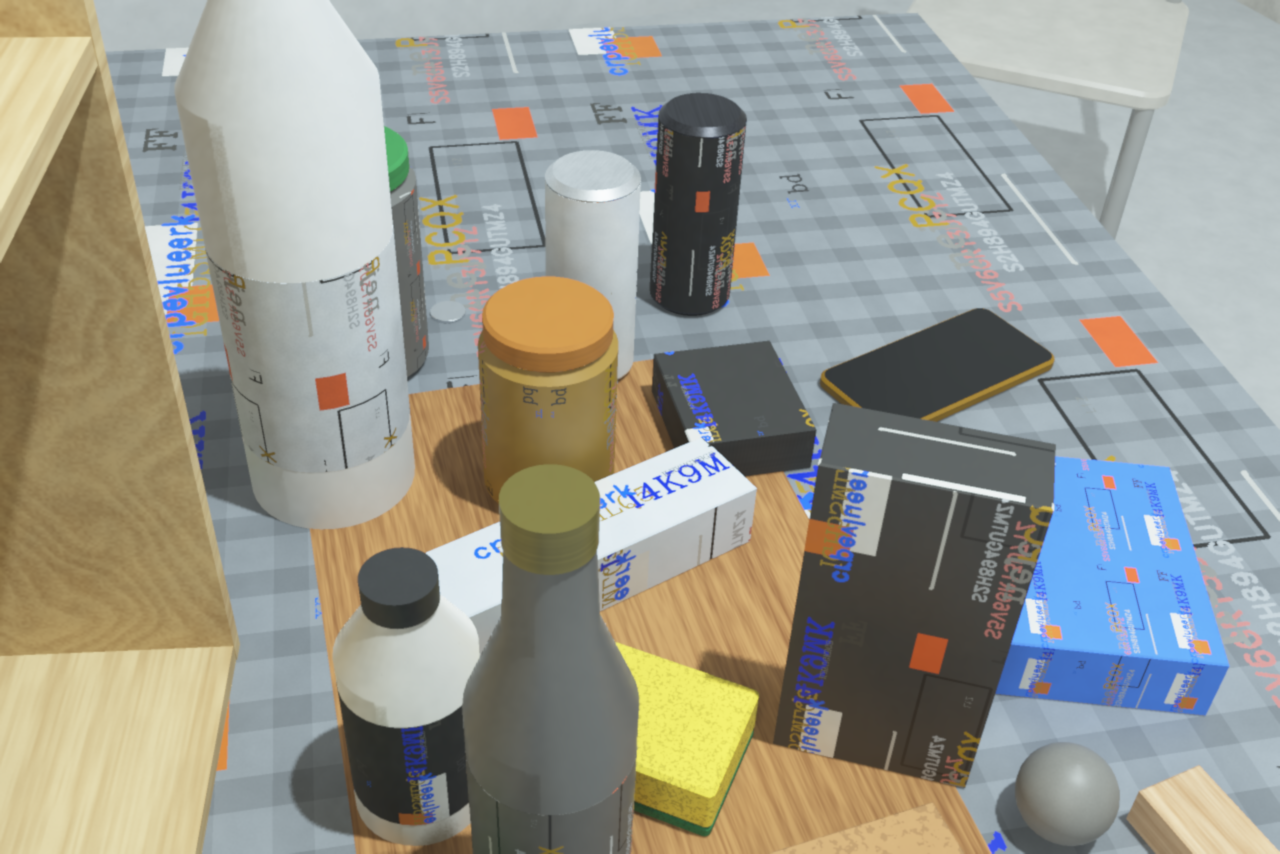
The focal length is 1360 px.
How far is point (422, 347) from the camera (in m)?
0.81
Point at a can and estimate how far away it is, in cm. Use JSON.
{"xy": [696, 202], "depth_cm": 81.7}
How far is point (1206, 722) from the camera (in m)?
0.64
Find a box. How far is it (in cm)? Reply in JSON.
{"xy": [911, 590], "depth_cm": 53.6}
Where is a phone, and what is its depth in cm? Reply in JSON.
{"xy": [940, 368], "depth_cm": 82.9}
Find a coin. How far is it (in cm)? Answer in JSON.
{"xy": [448, 312], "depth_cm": 86.5}
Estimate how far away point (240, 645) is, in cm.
65.1
